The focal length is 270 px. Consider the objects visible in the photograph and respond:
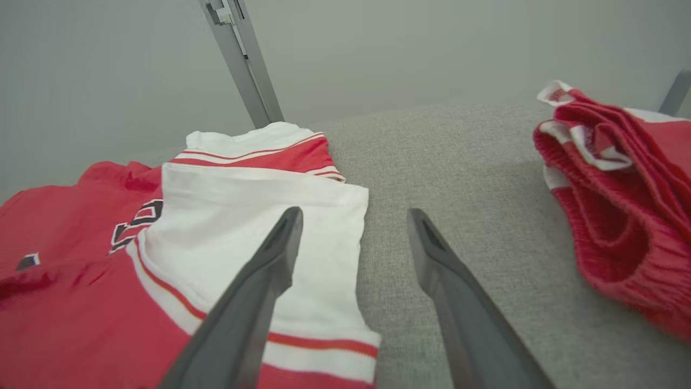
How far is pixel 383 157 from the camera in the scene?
232 millimetres

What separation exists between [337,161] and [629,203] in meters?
0.187

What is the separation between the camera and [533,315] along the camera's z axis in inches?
4.65

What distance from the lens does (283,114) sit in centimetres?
62.2

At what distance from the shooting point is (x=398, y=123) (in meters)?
0.285

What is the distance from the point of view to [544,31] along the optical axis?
19.48 inches

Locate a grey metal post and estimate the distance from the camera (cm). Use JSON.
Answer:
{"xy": [243, 59], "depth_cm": 55.1}

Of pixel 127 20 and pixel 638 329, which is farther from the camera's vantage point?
pixel 127 20

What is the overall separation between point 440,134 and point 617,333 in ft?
0.600

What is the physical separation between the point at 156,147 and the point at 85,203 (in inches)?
20.46

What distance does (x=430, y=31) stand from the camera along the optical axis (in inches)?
19.94

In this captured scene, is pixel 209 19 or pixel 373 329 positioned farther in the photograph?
pixel 209 19

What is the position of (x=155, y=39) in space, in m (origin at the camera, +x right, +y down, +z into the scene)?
(-0.378, -0.307, 0.521)

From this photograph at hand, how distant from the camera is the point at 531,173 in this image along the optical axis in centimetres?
18.6

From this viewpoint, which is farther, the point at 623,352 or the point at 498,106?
the point at 498,106

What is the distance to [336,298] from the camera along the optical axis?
5.36 inches

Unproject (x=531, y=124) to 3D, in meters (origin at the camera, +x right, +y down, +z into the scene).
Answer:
(0.167, -0.061, 0.235)

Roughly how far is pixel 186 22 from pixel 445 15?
19.43 inches
